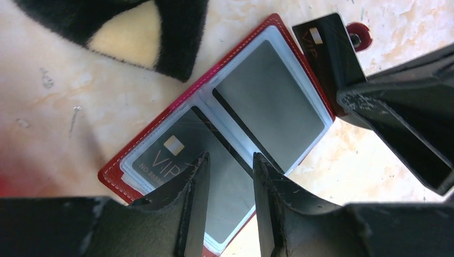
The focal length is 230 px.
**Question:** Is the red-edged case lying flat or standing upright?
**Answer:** Lying flat

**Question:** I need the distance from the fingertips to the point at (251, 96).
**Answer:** Close to 0.046 m.

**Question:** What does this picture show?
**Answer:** A black gripper is over a red-edged case holding dark cards, one marked VIP, on a pale speckled surface with other dark objects nearby.

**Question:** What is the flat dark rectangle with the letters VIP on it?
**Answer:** A VIP card

